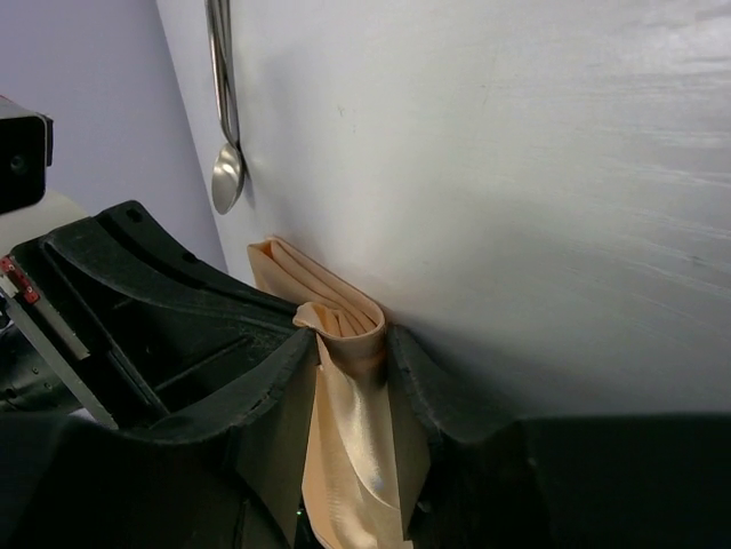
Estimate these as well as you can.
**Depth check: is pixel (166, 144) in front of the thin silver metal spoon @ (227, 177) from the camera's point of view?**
No.

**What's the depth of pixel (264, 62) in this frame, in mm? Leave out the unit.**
201

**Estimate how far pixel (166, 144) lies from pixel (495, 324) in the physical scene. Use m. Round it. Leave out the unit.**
0.60

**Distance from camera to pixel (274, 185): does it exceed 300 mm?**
No.

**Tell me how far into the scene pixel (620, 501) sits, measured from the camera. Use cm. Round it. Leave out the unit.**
3

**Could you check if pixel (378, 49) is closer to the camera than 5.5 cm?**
No.

